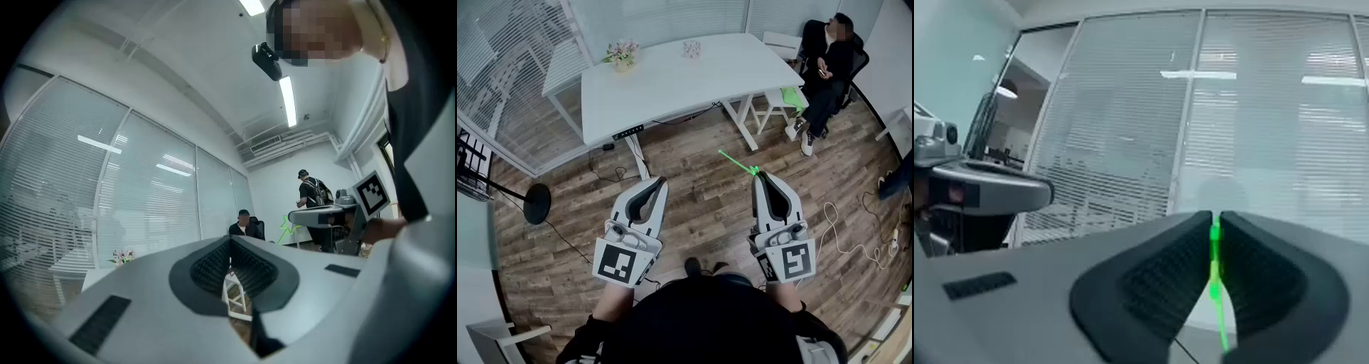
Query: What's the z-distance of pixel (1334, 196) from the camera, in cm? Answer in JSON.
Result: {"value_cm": 88.1}
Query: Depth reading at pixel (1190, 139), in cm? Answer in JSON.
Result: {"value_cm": 120.7}
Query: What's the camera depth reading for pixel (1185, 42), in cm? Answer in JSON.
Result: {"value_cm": 125.8}
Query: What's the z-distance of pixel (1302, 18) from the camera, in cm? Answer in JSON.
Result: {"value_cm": 92.9}
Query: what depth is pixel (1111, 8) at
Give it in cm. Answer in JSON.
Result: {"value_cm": 157.5}
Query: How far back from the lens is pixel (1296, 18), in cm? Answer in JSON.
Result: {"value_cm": 94.6}
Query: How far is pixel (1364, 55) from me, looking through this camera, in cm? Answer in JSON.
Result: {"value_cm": 75.2}
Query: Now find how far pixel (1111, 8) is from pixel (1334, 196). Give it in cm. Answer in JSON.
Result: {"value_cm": 211.5}
